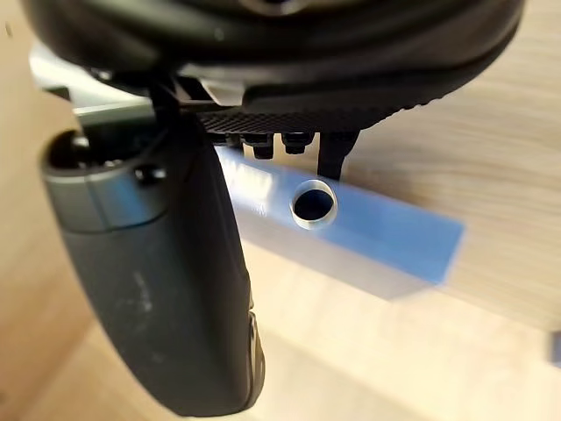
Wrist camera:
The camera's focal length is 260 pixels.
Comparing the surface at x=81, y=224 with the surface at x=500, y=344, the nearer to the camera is the surface at x=81, y=224.
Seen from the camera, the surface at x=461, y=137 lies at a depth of 13.3cm.
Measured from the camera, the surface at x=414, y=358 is 27.9cm away.
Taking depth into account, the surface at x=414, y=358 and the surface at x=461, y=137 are 24.6cm apart.
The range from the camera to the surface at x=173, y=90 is 5.4cm.
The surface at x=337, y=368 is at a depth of 28.6cm.
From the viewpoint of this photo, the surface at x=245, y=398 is 8.4cm away.
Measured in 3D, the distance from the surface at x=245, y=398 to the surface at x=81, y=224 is 7.2cm.
